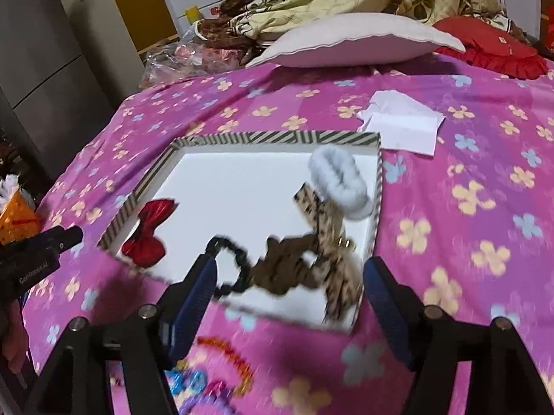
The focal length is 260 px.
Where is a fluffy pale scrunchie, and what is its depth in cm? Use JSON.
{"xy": [341, 181], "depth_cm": 24.5}
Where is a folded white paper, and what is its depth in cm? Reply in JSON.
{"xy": [406, 122], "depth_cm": 31.9}
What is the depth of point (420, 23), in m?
0.382
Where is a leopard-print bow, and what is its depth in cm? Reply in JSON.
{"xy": [341, 281], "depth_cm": 18.3}
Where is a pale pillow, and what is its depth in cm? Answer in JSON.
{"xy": [354, 42], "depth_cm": 40.9}
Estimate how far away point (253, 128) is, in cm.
43.5
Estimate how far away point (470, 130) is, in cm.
31.2
